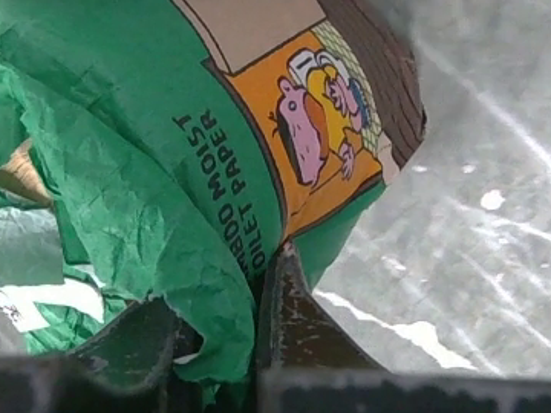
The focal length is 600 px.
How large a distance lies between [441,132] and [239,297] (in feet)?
0.460

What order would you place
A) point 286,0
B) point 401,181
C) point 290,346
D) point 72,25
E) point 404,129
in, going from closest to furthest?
point 290,346 < point 72,25 < point 286,0 < point 404,129 < point 401,181

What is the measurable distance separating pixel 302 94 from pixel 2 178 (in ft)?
0.216

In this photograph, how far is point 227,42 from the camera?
0.412 feet

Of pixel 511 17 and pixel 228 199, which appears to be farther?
pixel 511 17

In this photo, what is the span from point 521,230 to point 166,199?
0.168 metres

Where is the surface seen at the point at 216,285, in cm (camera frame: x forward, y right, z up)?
(9.9, -1.0, -1.3)

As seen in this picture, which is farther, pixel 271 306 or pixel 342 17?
pixel 342 17

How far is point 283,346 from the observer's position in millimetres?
83

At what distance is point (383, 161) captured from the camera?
0.541 feet

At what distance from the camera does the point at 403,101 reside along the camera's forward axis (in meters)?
0.177

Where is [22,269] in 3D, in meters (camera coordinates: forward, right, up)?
(0.121, -0.051, -0.013)

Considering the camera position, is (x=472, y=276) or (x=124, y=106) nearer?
(x=124, y=106)

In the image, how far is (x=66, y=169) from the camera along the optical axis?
0.097 metres

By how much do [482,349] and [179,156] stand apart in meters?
0.204

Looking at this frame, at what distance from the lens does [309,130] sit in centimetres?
13.5

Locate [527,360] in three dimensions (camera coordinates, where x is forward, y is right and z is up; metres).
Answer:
(0.257, 0.107, -0.065)

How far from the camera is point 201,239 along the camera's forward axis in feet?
0.328

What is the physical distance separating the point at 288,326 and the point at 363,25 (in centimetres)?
10.9

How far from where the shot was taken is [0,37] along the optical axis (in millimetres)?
101

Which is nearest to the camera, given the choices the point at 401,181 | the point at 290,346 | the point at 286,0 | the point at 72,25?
the point at 290,346

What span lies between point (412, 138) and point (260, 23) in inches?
2.64

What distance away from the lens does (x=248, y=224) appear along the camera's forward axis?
4.67 inches
